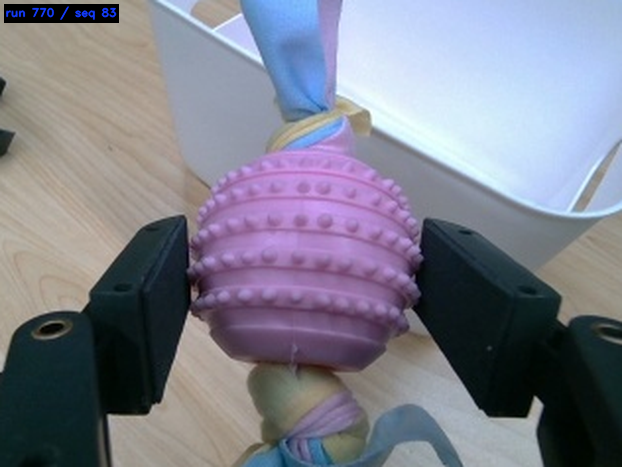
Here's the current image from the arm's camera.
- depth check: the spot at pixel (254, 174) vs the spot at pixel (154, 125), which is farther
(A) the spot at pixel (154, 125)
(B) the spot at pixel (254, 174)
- (A) the spot at pixel (154, 125)
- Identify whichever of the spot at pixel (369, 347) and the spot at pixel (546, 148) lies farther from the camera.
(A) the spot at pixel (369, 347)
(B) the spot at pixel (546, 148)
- (B) the spot at pixel (546, 148)
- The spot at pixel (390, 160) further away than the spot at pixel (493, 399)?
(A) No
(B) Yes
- (B) Yes
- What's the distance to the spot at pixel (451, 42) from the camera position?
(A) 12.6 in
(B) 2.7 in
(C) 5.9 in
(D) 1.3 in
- (A) 12.6 in
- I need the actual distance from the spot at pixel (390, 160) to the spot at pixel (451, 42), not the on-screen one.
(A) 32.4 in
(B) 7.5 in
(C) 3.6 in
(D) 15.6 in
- (B) 7.5 in
